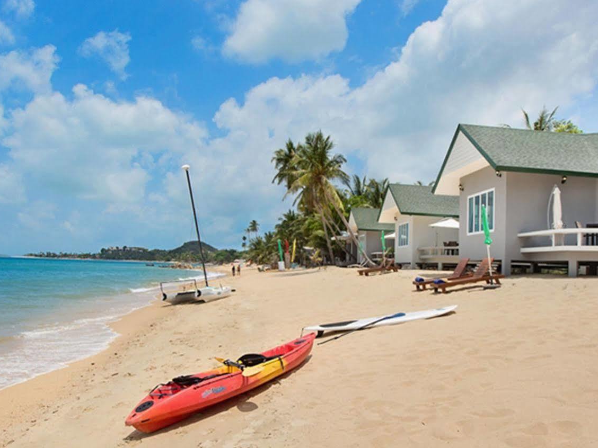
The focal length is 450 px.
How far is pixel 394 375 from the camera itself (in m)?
5.89

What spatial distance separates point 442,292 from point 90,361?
9850 millimetres

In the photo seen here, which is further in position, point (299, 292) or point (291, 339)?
point (299, 292)

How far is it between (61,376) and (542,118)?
39.2 meters

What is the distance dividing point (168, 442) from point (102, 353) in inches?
333

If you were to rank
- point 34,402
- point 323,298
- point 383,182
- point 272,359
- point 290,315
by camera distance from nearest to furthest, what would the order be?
point 272,359 → point 34,402 → point 290,315 → point 323,298 → point 383,182

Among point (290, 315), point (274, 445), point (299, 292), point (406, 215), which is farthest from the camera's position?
point (406, 215)

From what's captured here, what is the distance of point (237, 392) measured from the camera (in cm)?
608

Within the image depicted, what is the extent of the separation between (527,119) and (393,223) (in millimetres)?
14702

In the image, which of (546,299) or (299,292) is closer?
(546,299)

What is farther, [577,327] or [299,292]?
[299,292]

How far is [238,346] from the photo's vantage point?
1012 cm

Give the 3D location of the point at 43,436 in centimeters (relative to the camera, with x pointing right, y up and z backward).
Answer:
(-358, -303, -649)

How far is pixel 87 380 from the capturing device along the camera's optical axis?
9562mm

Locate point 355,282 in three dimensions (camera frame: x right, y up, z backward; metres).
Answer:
(2.64, -2.67, -19.86)

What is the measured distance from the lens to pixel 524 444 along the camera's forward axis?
3.48 meters

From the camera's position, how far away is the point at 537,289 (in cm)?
1117

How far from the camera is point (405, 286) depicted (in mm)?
15854

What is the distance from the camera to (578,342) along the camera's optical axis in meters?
6.03

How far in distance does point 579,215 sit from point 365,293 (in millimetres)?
8593

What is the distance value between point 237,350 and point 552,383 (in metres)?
6.67

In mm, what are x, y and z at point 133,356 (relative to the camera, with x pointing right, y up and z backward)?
(-3964, -3272, -11125)

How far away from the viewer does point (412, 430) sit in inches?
161
